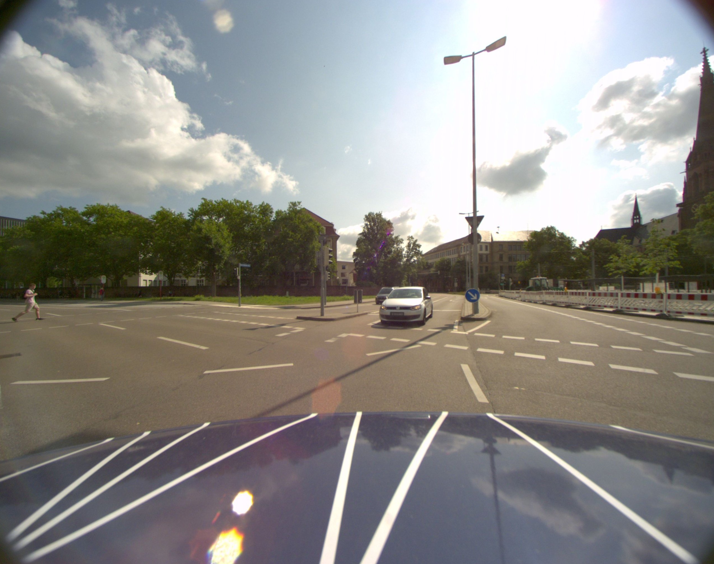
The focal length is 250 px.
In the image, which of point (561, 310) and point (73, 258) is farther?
point (73, 258)

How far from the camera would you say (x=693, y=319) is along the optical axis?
36.3 feet

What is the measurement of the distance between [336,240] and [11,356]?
61.2 metres

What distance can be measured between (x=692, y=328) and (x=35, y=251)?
7603 cm

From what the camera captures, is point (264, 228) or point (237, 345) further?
point (264, 228)

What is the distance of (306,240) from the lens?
49.6m

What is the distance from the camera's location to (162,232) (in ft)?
153

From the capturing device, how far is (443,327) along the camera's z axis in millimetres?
9241

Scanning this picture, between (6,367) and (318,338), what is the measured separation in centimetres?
676

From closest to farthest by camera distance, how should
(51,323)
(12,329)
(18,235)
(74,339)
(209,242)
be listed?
1. (74,339)
2. (12,329)
3. (51,323)
4. (209,242)
5. (18,235)

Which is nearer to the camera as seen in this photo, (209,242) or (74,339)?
(74,339)

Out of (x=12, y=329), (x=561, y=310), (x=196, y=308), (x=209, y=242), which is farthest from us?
(x=209, y=242)

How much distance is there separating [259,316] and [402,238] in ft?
196

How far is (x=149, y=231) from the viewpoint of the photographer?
47.0 metres

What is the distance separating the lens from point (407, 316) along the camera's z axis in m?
9.09

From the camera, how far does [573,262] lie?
7227 centimetres

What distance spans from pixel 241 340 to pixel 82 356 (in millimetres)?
3565

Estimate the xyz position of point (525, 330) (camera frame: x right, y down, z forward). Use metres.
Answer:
(5.65, 1.64, 8.44)

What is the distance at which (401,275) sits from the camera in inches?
2473

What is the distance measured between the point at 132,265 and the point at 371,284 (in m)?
48.6

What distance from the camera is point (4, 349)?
730cm

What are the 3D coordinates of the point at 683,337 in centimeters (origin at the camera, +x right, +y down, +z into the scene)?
(971, 163, 742)

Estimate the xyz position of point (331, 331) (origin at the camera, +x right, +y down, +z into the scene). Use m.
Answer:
(-0.89, 1.76, 9.01)
